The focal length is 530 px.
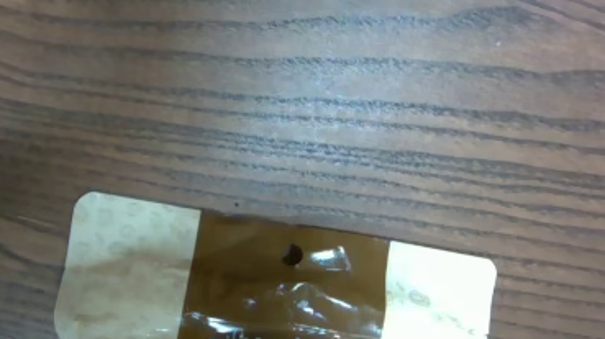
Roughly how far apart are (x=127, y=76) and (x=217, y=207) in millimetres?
55

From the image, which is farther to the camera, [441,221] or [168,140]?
[441,221]

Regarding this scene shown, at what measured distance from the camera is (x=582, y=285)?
22.0cm

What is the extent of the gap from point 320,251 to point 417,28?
0.084 meters

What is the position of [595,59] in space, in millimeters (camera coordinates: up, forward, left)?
(38, 209, -103)

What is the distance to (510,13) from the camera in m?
0.200

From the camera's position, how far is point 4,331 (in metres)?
0.179

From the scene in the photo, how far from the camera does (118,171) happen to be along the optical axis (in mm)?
180

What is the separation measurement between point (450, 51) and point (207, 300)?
4.76 inches

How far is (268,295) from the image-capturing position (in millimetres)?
181

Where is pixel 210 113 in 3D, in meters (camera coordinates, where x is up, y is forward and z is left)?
(0.019, 0.184, 0.032)

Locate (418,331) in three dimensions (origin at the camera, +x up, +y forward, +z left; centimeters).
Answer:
(-5.8, 19.3, -4.1)

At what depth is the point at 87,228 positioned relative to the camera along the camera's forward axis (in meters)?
0.179

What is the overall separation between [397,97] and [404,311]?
0.076 meters

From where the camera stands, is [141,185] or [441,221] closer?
[141,185]

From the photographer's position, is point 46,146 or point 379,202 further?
point 379,202

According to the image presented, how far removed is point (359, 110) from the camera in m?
0.194

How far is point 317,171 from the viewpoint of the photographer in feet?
0.636

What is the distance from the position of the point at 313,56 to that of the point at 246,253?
7.2 centimetres

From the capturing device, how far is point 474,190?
0.206m

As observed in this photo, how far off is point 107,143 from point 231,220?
5.1cm
